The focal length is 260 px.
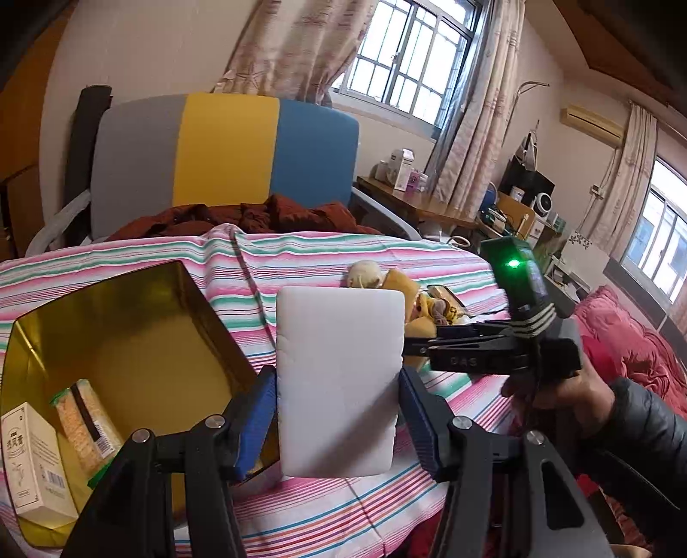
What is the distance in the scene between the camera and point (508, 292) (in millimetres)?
166

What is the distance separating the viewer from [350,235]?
608 mm

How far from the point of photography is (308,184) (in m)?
1.001

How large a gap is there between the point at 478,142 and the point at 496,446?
1.820 m

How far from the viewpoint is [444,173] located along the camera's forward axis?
1491 millimetres

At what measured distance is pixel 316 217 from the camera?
650 mm

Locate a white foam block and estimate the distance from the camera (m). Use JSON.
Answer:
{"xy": [338, 378], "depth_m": 0.106}

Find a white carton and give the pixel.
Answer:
[30,463]

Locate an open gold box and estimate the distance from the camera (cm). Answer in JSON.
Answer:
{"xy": [142, 326], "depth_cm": 26.1}

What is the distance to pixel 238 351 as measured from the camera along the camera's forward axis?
214mm

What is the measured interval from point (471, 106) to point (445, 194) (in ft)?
2.194

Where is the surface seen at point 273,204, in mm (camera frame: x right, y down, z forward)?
(-211, -315, 816)

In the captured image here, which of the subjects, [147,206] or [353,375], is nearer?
[353,375]

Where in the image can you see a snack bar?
(86, 421)

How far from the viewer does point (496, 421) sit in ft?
0.898

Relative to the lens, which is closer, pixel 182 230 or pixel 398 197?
pixel 182 230

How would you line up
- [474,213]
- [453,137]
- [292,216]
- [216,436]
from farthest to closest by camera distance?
[474,213] → [453,137] → [292,216] → [216,436]

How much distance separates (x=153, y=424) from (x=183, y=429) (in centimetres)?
3.2

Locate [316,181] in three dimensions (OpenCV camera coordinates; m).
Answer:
(-0.086, -0.488, 1.013)

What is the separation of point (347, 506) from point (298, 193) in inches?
40.80

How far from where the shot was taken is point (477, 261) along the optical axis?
0.778m
